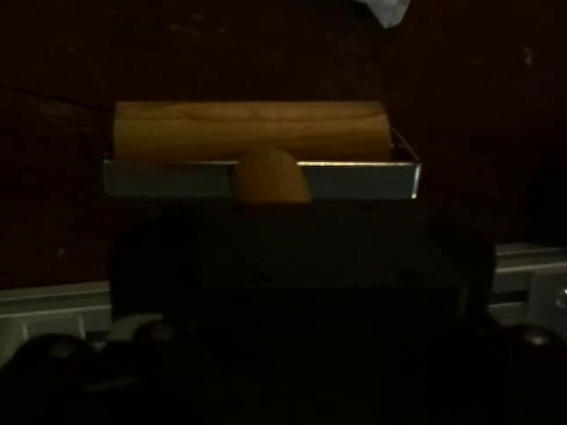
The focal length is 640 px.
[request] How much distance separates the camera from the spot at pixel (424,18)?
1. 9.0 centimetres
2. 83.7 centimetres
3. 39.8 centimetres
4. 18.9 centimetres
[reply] 3
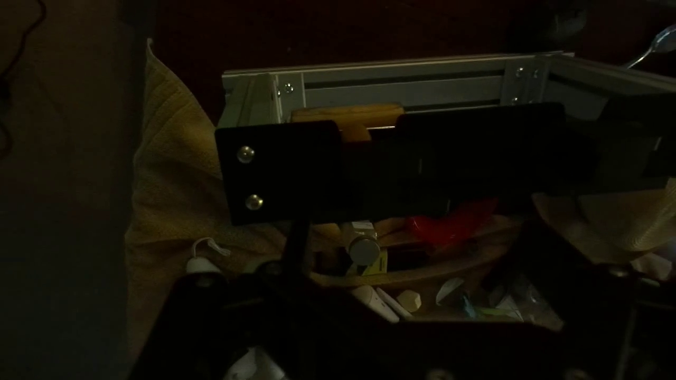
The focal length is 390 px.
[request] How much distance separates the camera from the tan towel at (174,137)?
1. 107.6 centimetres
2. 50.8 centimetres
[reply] 2
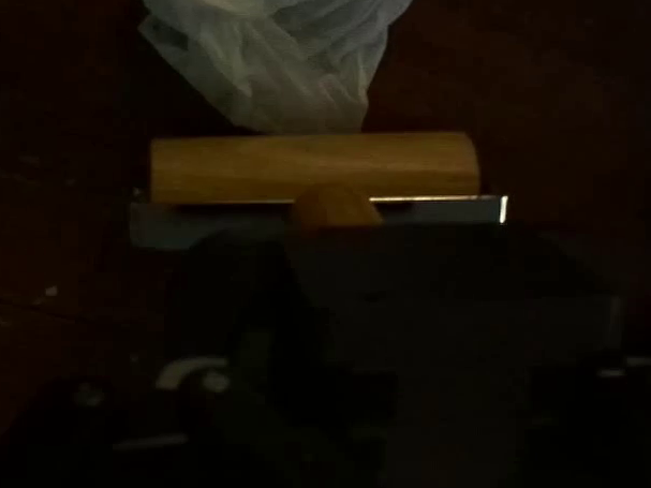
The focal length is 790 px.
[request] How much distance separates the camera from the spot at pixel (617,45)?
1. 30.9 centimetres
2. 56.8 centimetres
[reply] 1
